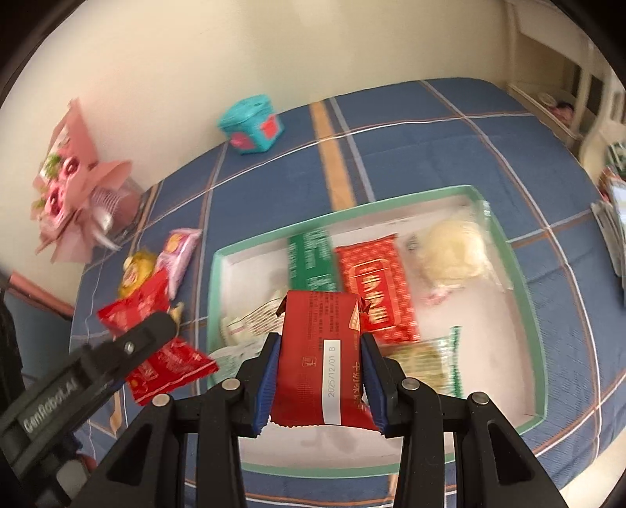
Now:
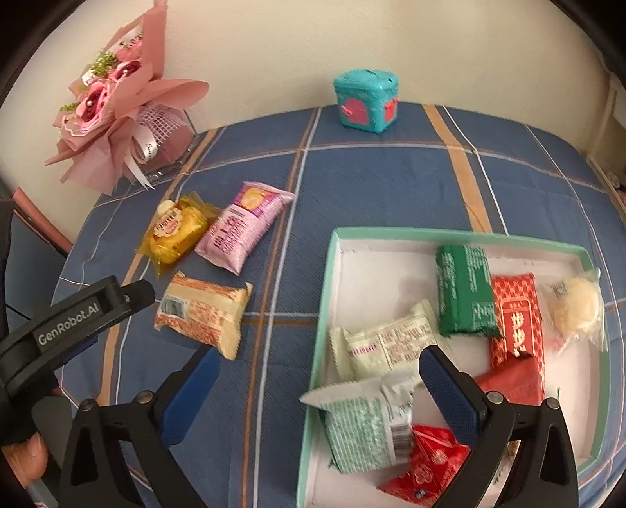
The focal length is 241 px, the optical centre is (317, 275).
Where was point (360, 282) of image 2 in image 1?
[244, 283]
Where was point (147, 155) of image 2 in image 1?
[106, 228]
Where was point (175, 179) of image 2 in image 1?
[134, 236]
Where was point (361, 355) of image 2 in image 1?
[237, 333]
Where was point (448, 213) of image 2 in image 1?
[314, 204]
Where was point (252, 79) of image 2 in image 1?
[168, 136]
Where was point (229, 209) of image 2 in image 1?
[160, 256]
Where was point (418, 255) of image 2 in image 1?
[283, 250]
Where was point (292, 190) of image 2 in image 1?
[202, 226]
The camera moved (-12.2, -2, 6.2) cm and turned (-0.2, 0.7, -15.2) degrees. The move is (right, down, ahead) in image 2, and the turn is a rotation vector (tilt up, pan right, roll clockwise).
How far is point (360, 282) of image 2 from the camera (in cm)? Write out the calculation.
In image 1: (244, 283)
Lens distortion: small
Without the rotation = (244, 283) rotated by (0.2, -0.7, 15.2) degrees = (241, 262)
Shift in x = 241 - 360 = -119 px
Pixels from centre = 241 - 317 = -76 px
Depth = (focal length * move right - pixels from centre * move ahead) / shift = (241 * (-12.2) - (-76) * 6.2) / (-119) = (-2940.2 - (-471.2)) / (-119) = -2469 / (-119) = 20.7 cm
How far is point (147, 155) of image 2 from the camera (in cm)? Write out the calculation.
In image 1: (106, 228)
Lens distortion: too large to triangulate
Depth by eye: about 25.1 cm
